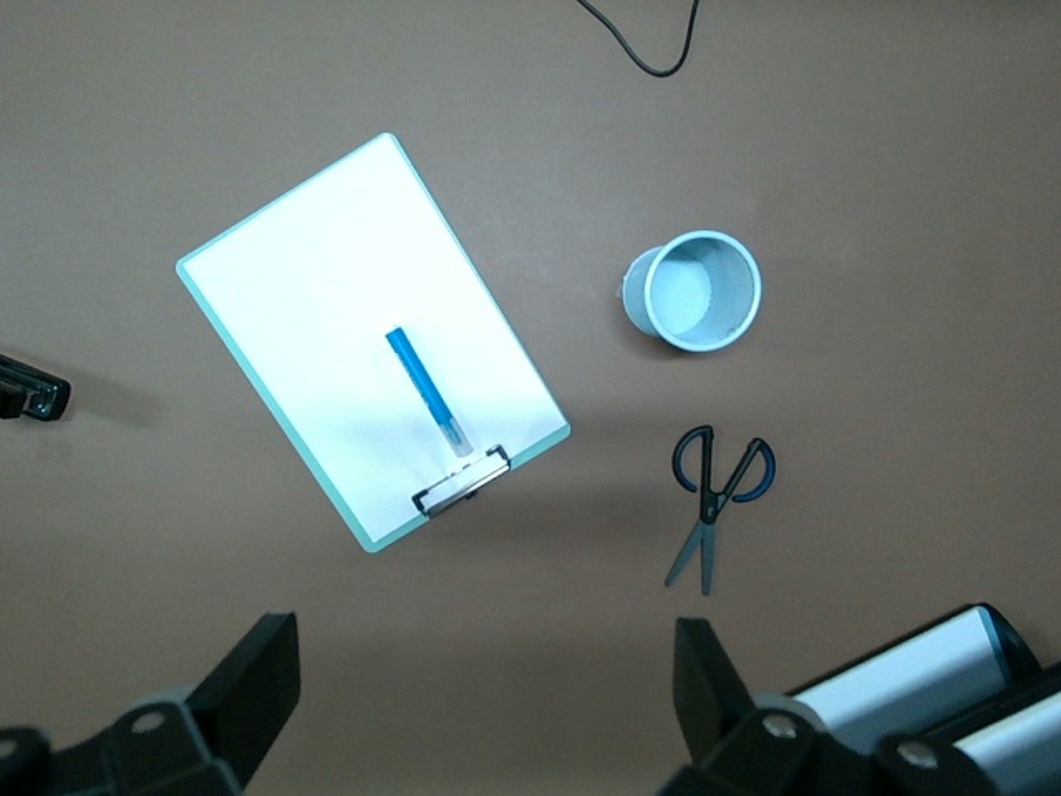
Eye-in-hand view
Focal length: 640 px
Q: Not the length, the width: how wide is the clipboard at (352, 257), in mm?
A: 221
